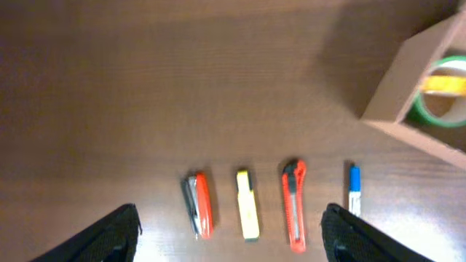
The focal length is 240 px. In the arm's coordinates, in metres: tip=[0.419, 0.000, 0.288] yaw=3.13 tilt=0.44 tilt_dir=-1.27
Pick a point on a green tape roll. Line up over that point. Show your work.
Green tape roll: at (452, 119)
Spot straight below the gripper: (258, 144)
Offset right in the image ≈ 0.264 m
Offset up in the image ≈ 0.044 m
Image right, in the arm's axes = (cos(yaw), sin(yaw)) = (cos(3.13), sin(3.13)) = (-1.000, 0.012)
Image up, in the arm's axes = (-sin(yaw), cos(yaw)) = (-0.012, -1.000)
Move = offset right × image right + offset up × image up = 0.264 × (-1.000, 0.012) + 0.044 × (-0.012, -1.000) = (-0.265, -0.041) m
New position = tip + move = (0.419, 0.000) + (-0.265, -0.041) = (0.154, -0.041) m
Length of the move = √((-0.265)² + (-0.041)²) = 0.268 m
Lined up before moving (within 0.02 m)? 0.268 ≥ 0.02, so no
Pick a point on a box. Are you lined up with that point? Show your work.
Box: at (439, 42)
Spot straight below the gripper: (258, 144)
Offset right in the image ≈ 0.202 m
Offset up in the image ≈ 0.128 m
Image right, in the arm's axes = (cos(yaw), sin(yaw)) = (cos(3.13), sin(3.13)) = (-1.000, 0.012)
Image up, in the arm's axes = (-sin(yaw), cos(yaw)) = (-0.012, -1.000)
Move = offset right × image right + offset up × image up = 0.202 × (-1.000, 0.012) + 0.128 × (-0.012, -1.000) = (-0.204, -0.126) m
New position = tip + move = (0.419, 0.000) + (-0.204, -0.126) = (0.215, -0.126) m
Length of the move = √((-0.204)² + (-0.126)²) = 0.240 m
Lined up (within 0.02 m)? 0.240 ≥ 0.02, so no
